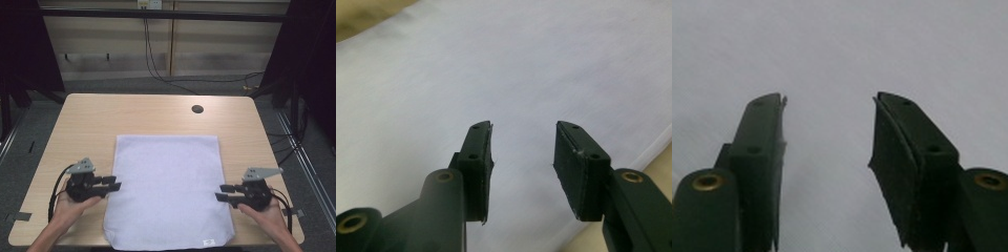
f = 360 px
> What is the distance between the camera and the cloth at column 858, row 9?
The camera is 9.7 inches from the cloth at column 858, row 9.
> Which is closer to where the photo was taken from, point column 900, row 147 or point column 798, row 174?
Point column 900, row 147 is in front.
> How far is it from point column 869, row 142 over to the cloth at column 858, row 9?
4.1 inches or so.
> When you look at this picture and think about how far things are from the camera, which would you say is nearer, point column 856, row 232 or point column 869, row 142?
I'd say point column 856, row 232.
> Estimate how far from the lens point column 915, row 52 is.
It's about 9.5 inches away.
